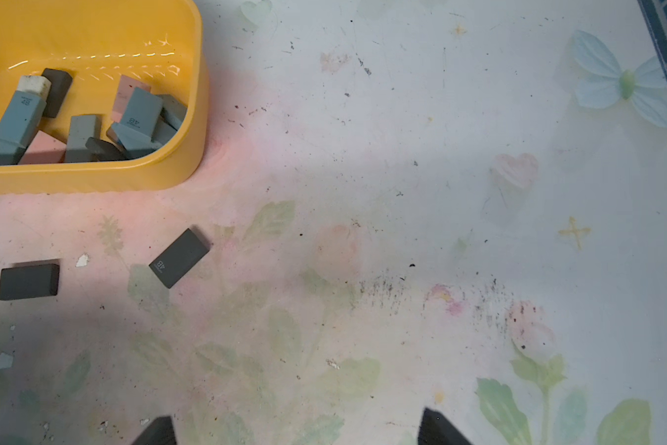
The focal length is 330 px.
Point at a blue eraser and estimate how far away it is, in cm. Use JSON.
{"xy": [16, 129], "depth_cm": 29.3}
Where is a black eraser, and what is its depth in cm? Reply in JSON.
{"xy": [187, 250], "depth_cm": 28.3}
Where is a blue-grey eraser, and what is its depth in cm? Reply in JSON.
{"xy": [174, 110], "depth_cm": 30.2}
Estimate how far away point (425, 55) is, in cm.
33.5
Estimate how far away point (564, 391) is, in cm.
25.1
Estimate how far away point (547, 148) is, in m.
0.304
